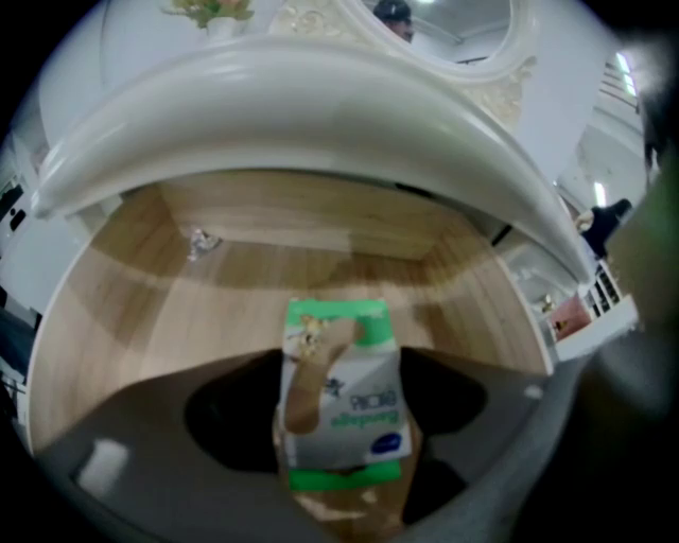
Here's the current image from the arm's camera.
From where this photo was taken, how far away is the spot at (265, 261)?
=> 14.5 cm
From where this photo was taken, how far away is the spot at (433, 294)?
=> 16.0 cm
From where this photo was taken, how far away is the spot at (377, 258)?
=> 17.6 cm
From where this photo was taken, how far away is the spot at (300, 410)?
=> 6.6 cm
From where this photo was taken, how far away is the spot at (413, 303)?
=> 14.8 cm
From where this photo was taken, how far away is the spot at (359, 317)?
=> 9.4 cm
